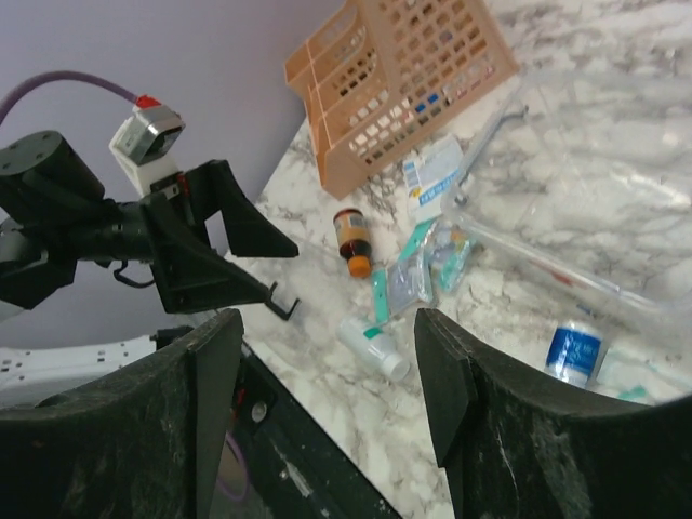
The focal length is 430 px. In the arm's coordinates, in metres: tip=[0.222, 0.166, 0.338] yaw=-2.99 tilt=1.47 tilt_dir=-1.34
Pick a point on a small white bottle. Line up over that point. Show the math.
Small white bottle: pixel (373, 346)
Spot straight below the gripper: (570, 435)
Error right in the image: about -0.172 m
Error up in the image: about 0.112 m
Image right, in the arm's axes = (cos(yaw), sin(yaw)) = (cos(-2.99), sin(-2.99)) = (-0.989, -0.151)
Image up, in the arm's axes = (-sin(yaw), cos(yaw)) = (0.151, -0.989)
Move = error right * image right + error up * image up = -0.172 * (-0.989, -0.151) + 0.112 * (0.151, -0.989) = (0.187, -0.085) m
New position = tip + move = (0.222, 0.166) + (0.187, -0.085) = (0.409, 0.081) m
Distance to move = sqrt(0.187^2 + (-0.085)^2) = 0.205 m
Lined up before moving (within 0.02 m)? 0.205 >= 0.02, so no
